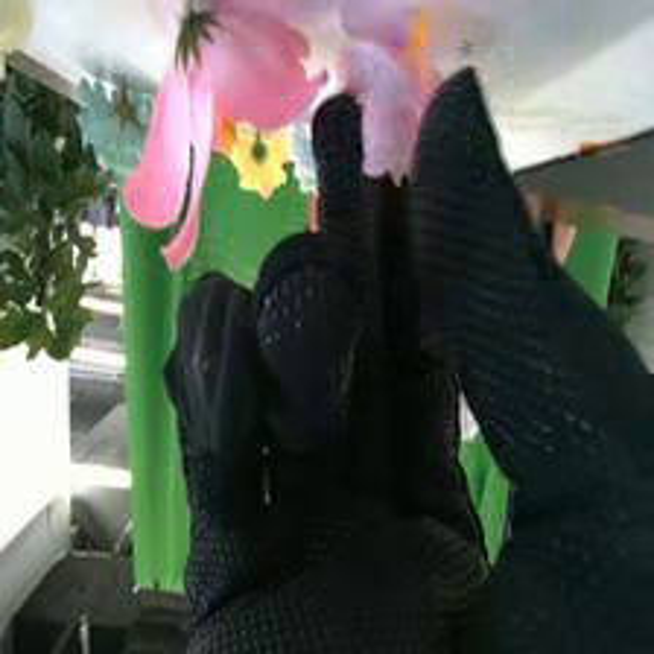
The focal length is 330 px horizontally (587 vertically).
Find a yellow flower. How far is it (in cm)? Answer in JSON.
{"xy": [261, 159], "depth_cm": 23.5}
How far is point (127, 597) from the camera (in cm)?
265.3
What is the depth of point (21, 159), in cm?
198.8
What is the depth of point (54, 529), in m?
2.800
